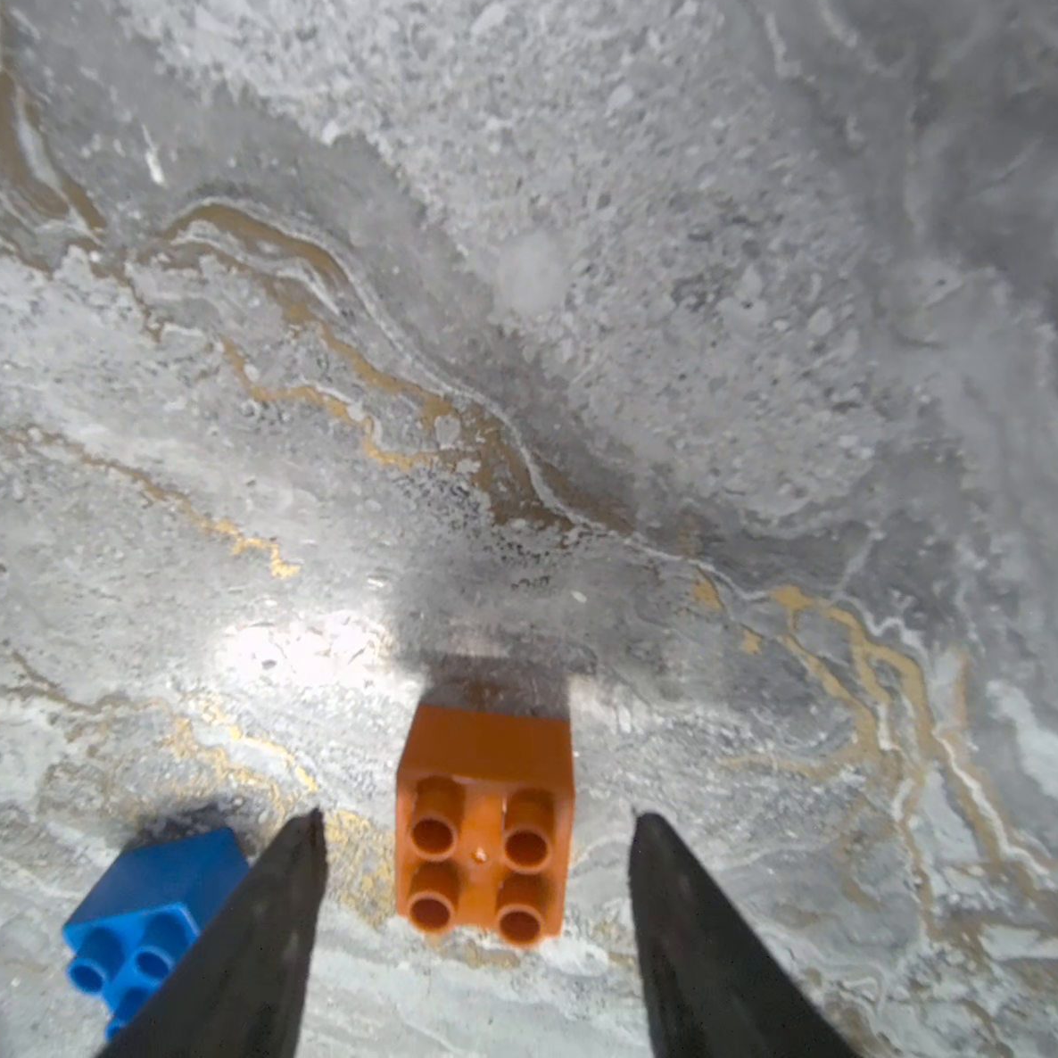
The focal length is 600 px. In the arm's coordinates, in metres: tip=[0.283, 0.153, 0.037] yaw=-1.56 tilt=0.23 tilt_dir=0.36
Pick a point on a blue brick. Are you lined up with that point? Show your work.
Blue brick: pixel (144, 911)
Where the gripper would land: (487, 815)
Gap right in the picture ≈ -0.071 m
Gap up in the picture ≈ -0.033 m
Picture right, in the arm's axes = (cos(yaw), sin(yaw)) = (cos(-1.56), sin(-1.56)) = (0.011, -1.000)
Picture up, in the arm's axes = (-sin(yaw), cos(yaw)) = (1.000, 0.011)
Move = gap right × picture right + gap up × picture up = -0.071 × (0.011, -1.000) + (-0.033) × (1.000, 0.011) = (-0.034, 0.071) m
Target = tip + move = (0.283, 0.153) + (-0.034, 0.071) = (0.249, 0.224) m
Length of the move = √((-0.034)² + 0.071²) = 0.079 m
Lined up (within 0.02 m)? 0.079 ≥ 0.02, so no
